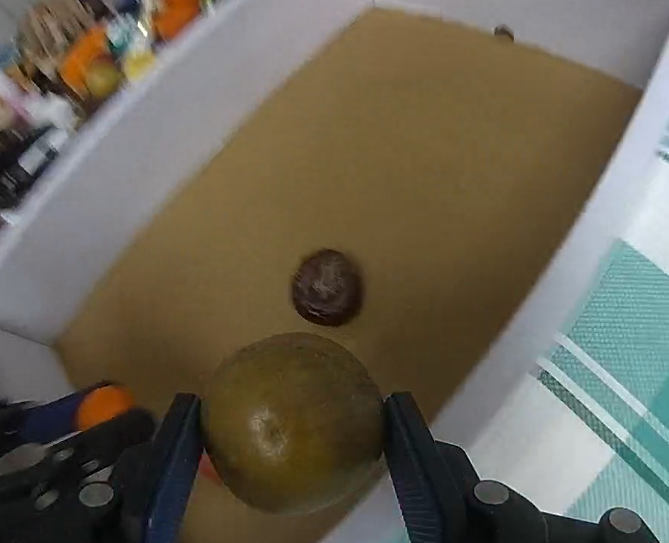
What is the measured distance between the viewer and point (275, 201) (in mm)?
333

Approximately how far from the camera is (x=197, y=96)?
0.339 metres

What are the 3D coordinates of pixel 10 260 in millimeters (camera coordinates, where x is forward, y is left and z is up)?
(286, 239, 10)

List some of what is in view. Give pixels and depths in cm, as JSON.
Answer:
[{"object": "greenish-brown round fruit", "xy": [294, 422], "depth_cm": 10.2}]

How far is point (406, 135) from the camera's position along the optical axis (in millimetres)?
322

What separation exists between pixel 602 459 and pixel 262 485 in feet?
0.629

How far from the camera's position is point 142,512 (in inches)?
2.69

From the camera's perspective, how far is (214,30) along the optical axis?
31.8 centimetres

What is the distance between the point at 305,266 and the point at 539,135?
181 millimetres

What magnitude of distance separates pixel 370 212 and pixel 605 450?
20.4 cm

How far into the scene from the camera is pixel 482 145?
11.73 inches

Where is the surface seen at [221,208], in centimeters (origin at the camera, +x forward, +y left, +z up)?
(34.8, 8.6, 4.8)

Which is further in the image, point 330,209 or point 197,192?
point 197,192

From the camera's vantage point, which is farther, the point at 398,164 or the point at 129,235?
the point at 129,235

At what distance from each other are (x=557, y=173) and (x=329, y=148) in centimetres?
16.3

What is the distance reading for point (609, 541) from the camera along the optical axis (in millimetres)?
60

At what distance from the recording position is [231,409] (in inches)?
4.12

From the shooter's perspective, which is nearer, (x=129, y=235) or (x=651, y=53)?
(x=651, y=53)
